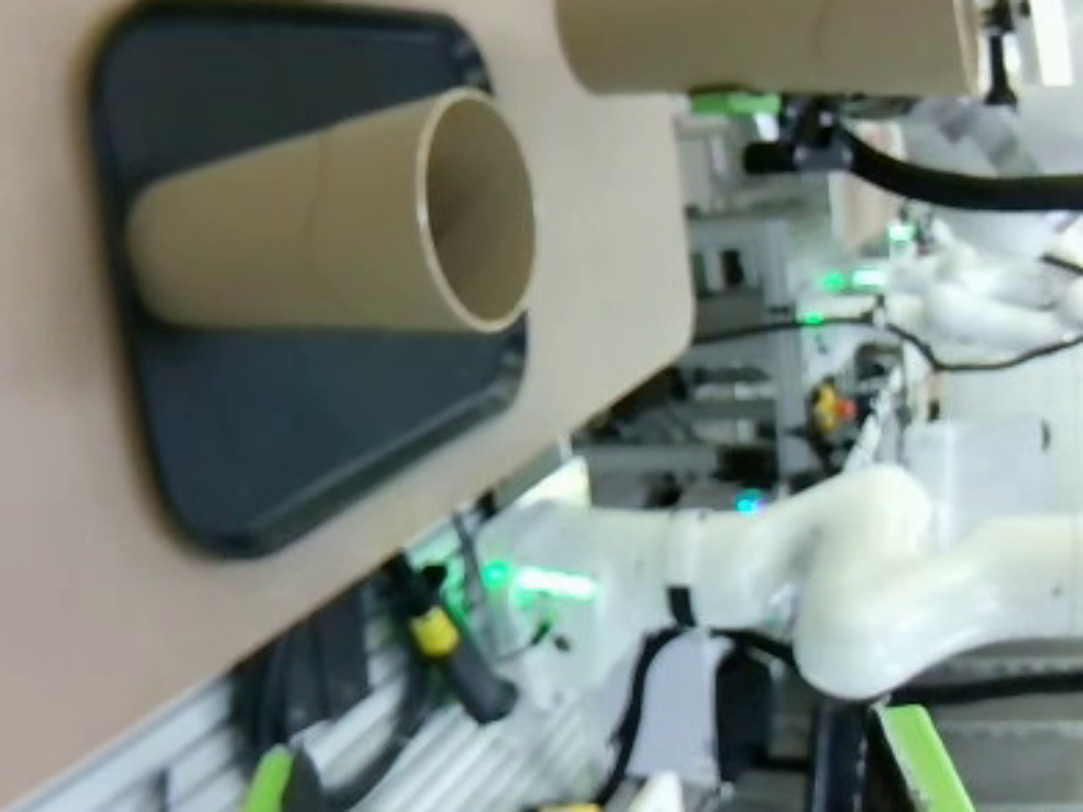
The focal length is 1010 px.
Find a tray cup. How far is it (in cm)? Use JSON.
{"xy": [321, 216], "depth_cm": 33.7}
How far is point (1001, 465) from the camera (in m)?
2.291
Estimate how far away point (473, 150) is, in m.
0.383
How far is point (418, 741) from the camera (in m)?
0.847
